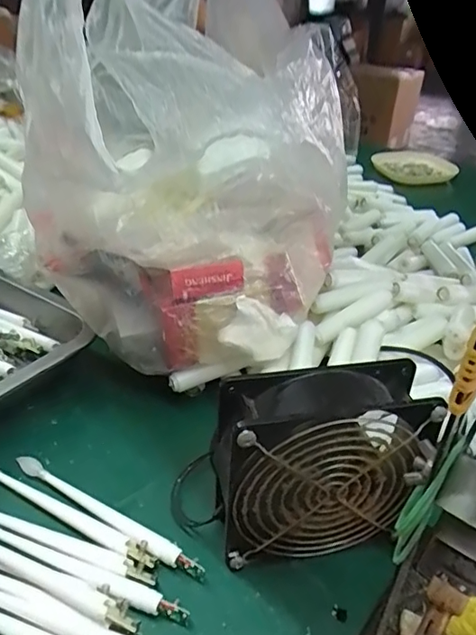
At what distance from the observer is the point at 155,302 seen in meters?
0.368

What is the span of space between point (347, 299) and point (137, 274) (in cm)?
18.9

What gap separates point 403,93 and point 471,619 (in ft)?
8.083

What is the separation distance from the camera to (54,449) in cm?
37.9

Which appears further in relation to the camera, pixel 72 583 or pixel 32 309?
pixel 32 309

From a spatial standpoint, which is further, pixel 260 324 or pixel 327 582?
pixel 260 324

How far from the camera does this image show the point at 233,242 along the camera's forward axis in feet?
1.205

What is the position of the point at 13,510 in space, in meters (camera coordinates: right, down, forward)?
(-0.144, 0.124, 0.327)

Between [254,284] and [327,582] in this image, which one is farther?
[254,284]

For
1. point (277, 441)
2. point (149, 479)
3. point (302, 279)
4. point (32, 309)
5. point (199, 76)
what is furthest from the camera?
point (32, 309)

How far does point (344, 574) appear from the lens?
0.306m

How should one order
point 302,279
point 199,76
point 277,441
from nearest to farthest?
point 277,441 → point 199,76 → point 302,279

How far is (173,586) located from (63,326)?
26.0cm

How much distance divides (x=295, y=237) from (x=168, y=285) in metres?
0.105

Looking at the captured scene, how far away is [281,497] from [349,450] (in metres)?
0.046

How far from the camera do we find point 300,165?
0.358 metres

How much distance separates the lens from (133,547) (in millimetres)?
308

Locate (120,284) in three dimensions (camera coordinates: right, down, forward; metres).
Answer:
(-0.089, -0.025, 0.385)

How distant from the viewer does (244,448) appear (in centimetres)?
24.9

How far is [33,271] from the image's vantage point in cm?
50.7

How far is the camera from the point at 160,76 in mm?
268

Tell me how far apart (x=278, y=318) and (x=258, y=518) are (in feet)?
0.516

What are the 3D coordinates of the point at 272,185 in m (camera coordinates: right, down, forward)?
(0.025, -0.095, 0.365)
